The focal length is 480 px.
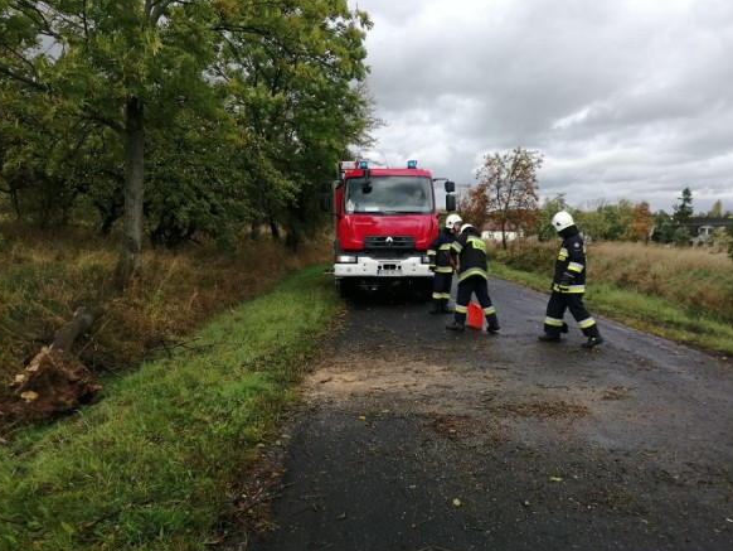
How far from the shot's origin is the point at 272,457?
3.71 m

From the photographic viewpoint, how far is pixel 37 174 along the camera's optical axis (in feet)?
41.4

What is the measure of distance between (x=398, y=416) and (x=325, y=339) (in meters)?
3.32

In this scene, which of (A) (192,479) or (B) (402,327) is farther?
(B) (402,327)

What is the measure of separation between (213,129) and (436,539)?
10369 mm

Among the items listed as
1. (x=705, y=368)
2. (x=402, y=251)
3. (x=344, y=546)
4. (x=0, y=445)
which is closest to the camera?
(x=344, y=546)

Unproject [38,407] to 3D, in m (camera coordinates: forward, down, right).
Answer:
(4.72, 1.31, -3.24)

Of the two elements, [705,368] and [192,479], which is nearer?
[192,479]

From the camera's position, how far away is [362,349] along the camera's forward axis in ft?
23.0

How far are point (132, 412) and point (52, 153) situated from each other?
24.3ft

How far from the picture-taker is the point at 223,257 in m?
15.1

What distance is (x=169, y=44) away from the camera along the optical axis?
25.9 feet

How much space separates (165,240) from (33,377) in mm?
11421

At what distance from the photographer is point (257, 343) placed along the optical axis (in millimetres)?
6858

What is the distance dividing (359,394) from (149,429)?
208 centimetres

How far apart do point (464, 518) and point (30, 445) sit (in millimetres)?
3529

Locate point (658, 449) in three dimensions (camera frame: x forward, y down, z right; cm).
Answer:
(385, 140, 235)

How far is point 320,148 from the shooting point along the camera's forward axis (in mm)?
17869

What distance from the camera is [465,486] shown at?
10.8 ft

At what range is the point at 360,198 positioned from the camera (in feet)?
35.1

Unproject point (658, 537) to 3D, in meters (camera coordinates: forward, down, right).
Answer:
(2.77, 1.52, 1.69)

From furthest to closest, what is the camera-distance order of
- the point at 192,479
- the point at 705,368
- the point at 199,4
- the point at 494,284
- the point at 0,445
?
1. the point at 494,284
2. the point at 199,4
3. the point at 705,368
4. the point at 0,445
5. the point at 192,479

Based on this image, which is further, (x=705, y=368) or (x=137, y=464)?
(x=705, y=368)
